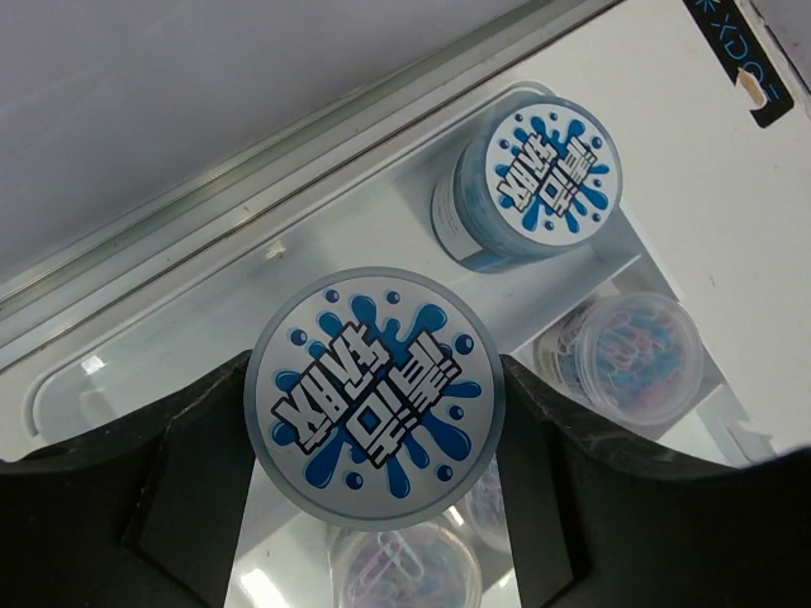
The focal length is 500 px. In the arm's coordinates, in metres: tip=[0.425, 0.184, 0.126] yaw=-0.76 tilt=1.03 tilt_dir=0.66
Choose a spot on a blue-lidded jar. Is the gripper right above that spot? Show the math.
Blue-lidded jar: at (375, 395)
Where the gripper would land: (378, 364)
Gap right in the picture: about -0.009 m
Gap up in the picture: about -0.008 m
Picture right, in the arm's axes = (cos(yaw), sin(yaw)) = (cos(-0.76), sin(-0.76)) = (0.725, -0.689)
Picture up, in the arm's axes = (-sin(yaw), cos(yaw)) = (0.689, 0.725)
Move = gap right * picture right + gap up * picture up = -0.009 * (0.725, -0.689) + (-0.008) * (0.689, 0.725) = (-0.012, 0.000) m
Target = tip + move = (0.425, 0.184) + (-0.012, 0.000) = (0.413, 0.184) m
Length of the move = sqrt((-0.012)^2 + 0.000^2) = 0.012 m
Lined up (within 0.02 m)? 0.012 < 0.02, so yes
